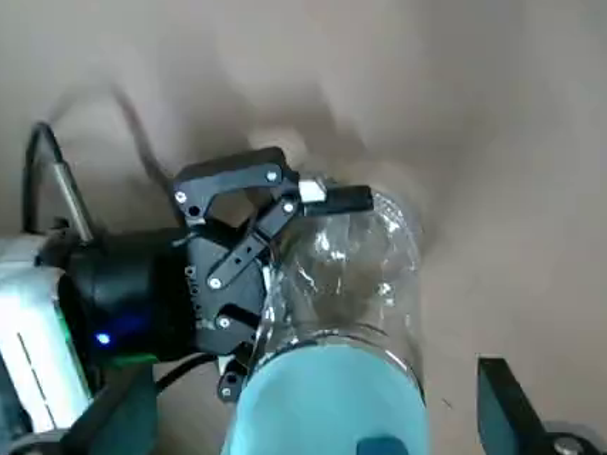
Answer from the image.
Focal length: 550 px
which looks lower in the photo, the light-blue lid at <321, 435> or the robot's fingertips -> the light-blue lid at <321, 435>
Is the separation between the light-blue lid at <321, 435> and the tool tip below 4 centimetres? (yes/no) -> yes
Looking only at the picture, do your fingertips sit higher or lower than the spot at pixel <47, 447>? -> higher
